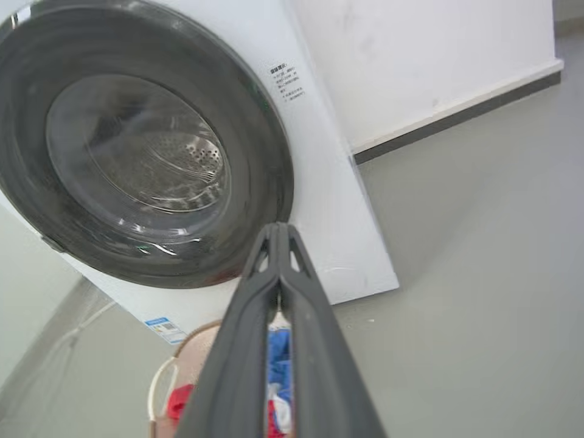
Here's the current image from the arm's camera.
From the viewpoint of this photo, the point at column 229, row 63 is 0.339 meters away.
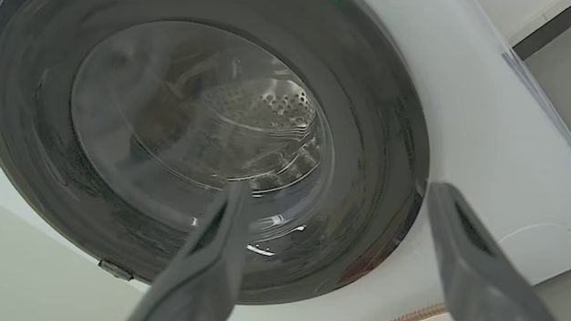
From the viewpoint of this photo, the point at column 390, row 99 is 0.410 meters away.
